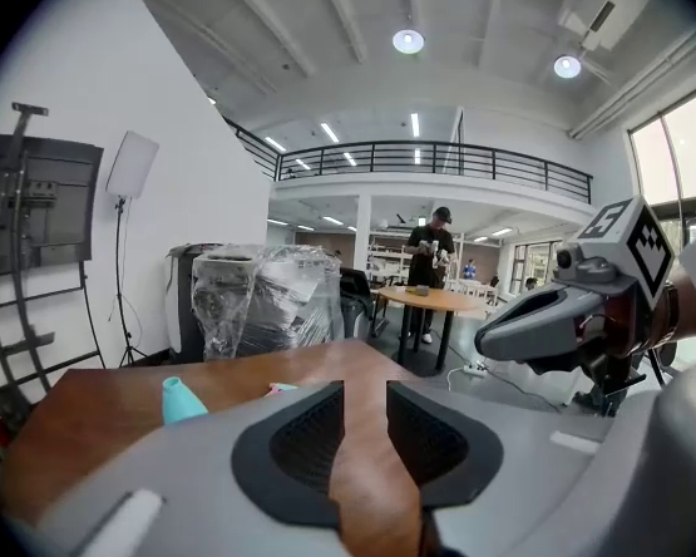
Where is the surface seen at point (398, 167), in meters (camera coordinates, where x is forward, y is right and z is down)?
(3.730, 1.045, -2.437)

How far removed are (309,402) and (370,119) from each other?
529.7 centimetres

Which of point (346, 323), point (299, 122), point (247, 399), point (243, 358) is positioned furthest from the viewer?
point (299, 122)

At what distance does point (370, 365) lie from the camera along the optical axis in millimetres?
512

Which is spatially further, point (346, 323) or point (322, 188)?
point (322, 188)

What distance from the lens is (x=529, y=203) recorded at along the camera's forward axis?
2648 mm

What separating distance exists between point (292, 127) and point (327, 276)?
5.191 metres

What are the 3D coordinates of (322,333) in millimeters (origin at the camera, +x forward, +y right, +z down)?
(883, -122, 260)

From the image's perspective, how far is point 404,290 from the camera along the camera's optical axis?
1.783 metres

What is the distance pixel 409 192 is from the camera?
3.494 metres

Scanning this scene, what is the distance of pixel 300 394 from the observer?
86mm

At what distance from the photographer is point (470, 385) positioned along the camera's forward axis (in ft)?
4.363

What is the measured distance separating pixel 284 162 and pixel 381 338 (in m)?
4.748

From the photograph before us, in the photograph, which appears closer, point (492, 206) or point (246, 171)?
point (246, 171)

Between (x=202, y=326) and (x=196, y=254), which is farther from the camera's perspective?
(x=196, y=254)

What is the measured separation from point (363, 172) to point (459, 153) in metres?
2.114

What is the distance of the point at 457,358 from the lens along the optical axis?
72.23 inches

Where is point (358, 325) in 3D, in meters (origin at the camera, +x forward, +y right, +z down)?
(1.517, 0.079, 0.385)

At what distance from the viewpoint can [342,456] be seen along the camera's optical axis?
9.18 inches

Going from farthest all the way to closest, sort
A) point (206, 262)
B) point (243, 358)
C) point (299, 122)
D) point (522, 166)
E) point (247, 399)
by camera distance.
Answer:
point (299, 122) > point (522, 166) > point (206, 262) > point (243, 358) > point (247, 399)

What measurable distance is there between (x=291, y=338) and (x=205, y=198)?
1729mm

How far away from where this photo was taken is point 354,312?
4.852 ft

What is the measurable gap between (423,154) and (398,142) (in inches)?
23.85
